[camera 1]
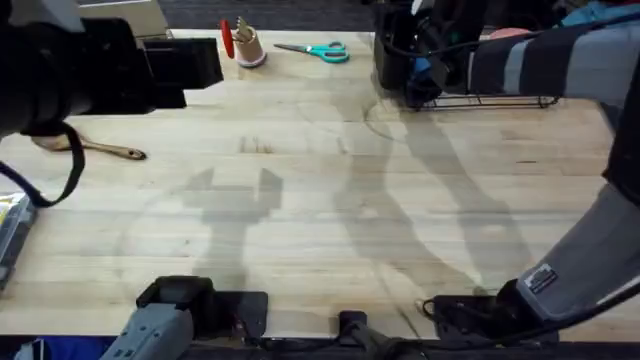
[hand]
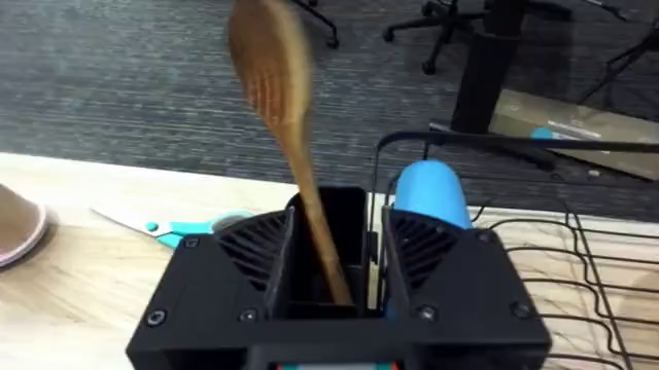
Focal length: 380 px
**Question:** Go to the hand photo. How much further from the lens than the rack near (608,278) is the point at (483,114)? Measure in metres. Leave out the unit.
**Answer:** 1.16

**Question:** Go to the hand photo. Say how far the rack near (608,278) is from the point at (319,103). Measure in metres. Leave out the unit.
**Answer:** 1.71

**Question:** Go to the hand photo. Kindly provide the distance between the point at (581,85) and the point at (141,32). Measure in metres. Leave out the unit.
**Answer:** 2.65

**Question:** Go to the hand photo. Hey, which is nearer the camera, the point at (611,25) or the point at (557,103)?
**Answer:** point at (557,103)

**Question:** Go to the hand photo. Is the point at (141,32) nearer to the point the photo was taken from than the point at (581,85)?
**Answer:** No

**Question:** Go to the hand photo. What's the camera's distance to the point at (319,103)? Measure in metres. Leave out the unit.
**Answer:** 1.95

